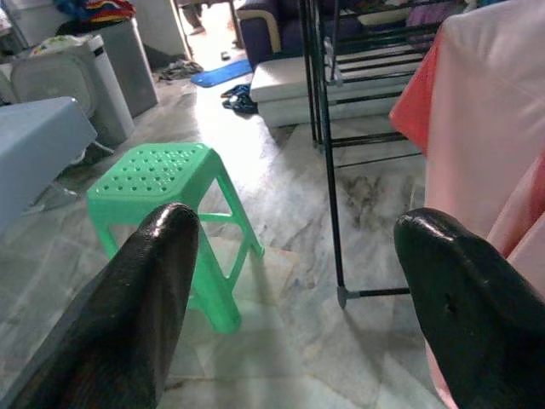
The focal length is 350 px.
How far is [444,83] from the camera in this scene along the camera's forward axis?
15.11 inches

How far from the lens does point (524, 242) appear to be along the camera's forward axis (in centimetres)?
27.9

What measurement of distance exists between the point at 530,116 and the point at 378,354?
618 mm

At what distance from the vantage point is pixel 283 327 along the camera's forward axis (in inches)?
33.52

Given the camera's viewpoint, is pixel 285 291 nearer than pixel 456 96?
No

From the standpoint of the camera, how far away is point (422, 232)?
86mm

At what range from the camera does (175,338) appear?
82mm

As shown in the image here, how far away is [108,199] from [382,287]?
0.686 metres

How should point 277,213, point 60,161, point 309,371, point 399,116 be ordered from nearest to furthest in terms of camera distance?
point 60,161 < point 399,116 < point 309,371 < point 277,213

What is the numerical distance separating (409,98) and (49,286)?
1.191 metres

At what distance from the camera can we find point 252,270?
100.6 centimetres

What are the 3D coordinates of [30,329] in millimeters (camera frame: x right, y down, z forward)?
(-711, 360, 983)

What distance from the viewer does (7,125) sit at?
29.5 cm

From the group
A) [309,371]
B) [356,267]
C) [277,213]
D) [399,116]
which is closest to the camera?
[399,116]

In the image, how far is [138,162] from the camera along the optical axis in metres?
0.788

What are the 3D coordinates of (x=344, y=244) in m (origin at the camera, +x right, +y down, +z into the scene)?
(0.204, 0.120, 1.022)

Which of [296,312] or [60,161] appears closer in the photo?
[60,161]

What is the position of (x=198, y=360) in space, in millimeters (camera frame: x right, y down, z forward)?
(-187, 379, 827)

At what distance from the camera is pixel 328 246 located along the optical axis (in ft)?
3.366

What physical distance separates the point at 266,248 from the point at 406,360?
1.625ft

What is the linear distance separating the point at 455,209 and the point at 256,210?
0.865 m

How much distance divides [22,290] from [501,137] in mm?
1352
